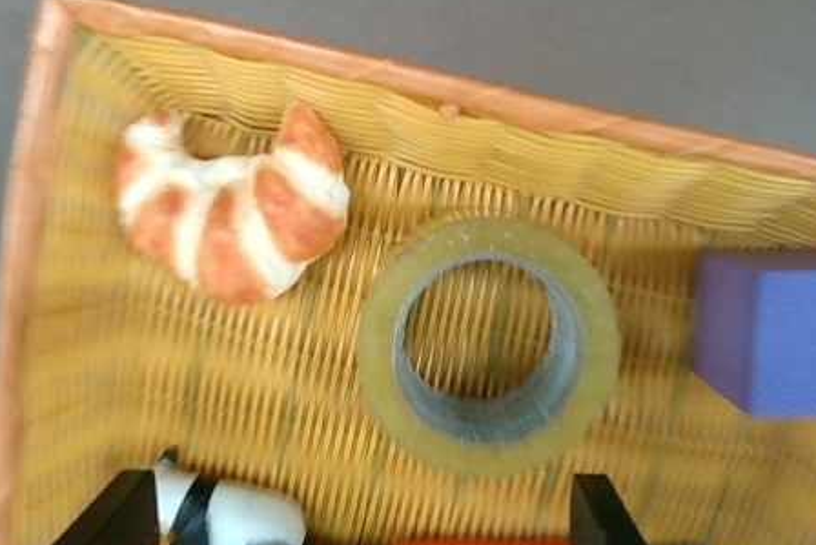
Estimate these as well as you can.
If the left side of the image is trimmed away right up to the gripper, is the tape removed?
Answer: no
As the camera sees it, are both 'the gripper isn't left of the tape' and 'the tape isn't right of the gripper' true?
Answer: no
